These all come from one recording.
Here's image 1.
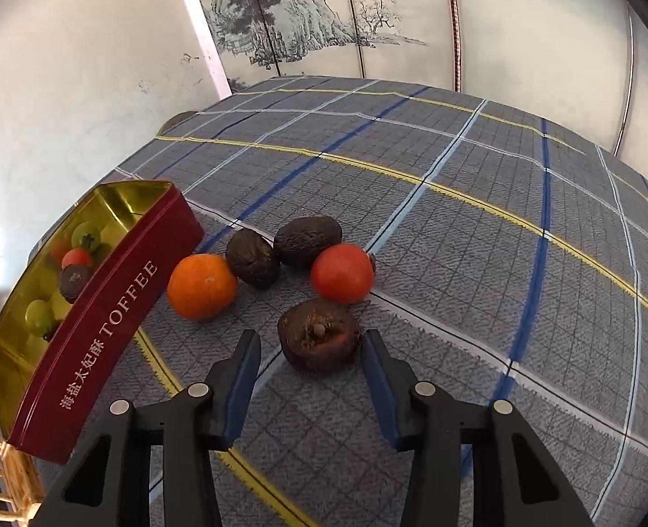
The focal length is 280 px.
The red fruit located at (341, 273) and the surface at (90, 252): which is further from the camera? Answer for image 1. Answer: surface at (90, 252)
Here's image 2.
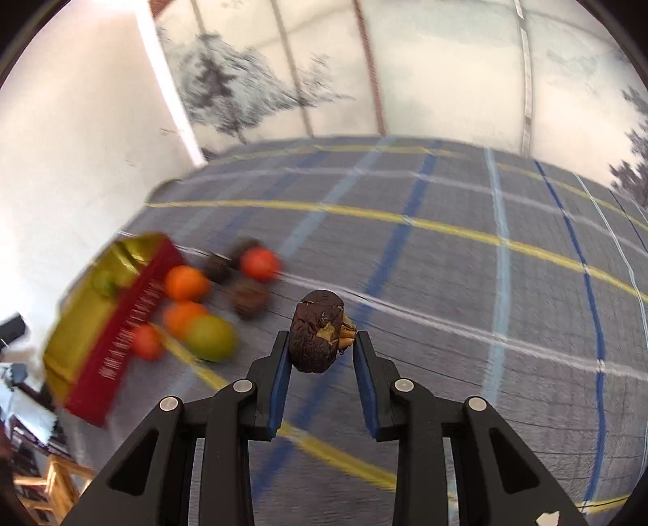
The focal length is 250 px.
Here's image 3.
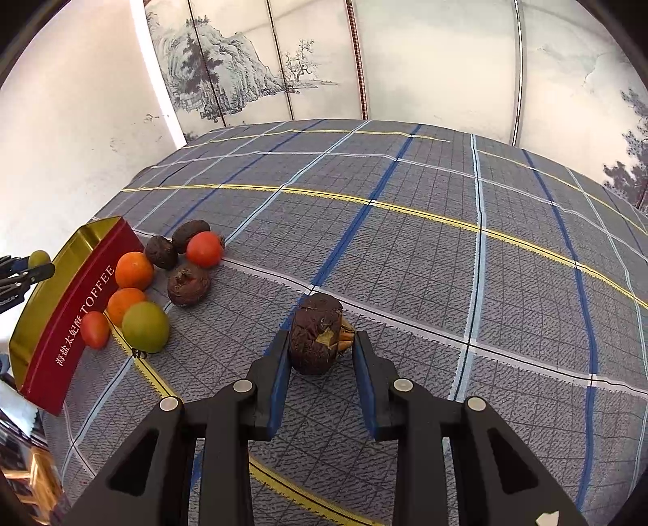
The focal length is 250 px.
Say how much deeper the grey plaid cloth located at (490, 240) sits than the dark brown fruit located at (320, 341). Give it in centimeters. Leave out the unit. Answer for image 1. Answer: 4.2
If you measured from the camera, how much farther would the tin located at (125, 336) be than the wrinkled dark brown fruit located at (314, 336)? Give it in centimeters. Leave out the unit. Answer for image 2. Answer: 8.3
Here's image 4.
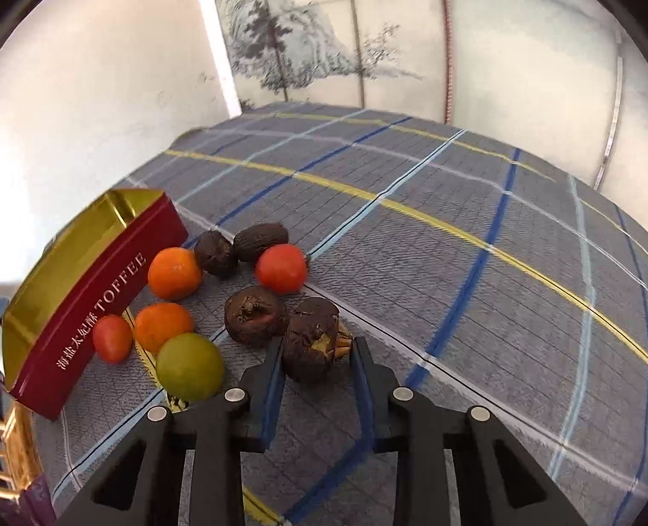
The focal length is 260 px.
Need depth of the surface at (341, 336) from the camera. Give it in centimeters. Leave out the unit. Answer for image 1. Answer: 11.3
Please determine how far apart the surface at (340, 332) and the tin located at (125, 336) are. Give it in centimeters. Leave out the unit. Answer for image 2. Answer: 21.8
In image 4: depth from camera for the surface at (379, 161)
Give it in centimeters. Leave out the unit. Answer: 27.9
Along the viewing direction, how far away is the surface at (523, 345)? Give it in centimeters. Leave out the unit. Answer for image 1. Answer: 10.8
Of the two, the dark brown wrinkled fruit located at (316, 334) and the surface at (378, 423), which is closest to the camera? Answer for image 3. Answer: surface at (378, 423)
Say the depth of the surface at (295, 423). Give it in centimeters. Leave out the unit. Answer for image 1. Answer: 10.7
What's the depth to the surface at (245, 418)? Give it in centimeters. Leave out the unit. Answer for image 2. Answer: 6.5
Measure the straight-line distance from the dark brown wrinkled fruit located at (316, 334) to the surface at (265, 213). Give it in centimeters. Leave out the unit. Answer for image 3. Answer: 16.5
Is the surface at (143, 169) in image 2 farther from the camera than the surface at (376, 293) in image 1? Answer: Yes.
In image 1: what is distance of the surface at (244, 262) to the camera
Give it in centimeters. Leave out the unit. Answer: 13.7
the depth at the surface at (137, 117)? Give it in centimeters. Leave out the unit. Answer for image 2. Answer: 107.8
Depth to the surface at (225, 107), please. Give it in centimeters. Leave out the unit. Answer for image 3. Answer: 110.8
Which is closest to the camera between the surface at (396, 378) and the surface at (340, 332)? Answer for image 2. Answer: surface at (396, 378)
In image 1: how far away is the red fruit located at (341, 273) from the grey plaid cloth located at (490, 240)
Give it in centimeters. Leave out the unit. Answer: 10.5
